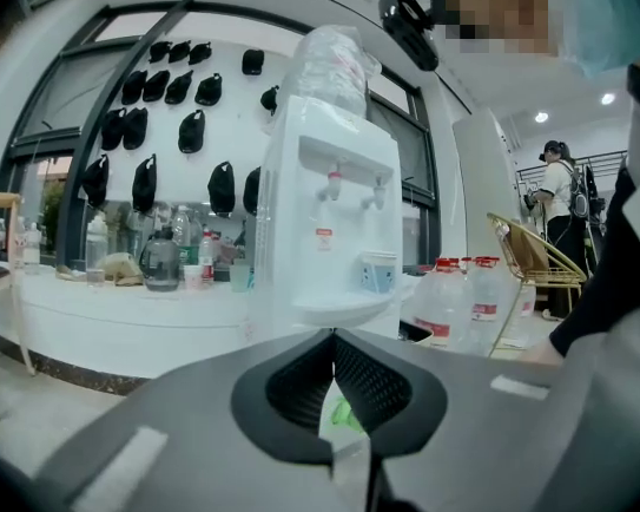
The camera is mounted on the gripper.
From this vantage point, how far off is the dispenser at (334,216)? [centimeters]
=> 34.0
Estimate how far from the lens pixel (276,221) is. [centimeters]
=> 26.4
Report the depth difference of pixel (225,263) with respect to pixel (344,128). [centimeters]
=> 55.5
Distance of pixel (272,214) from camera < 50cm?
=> Yes.
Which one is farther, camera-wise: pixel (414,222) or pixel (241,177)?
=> pixel (414,222)
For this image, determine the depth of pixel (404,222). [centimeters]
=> 144.1
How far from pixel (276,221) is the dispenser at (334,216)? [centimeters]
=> 12.3
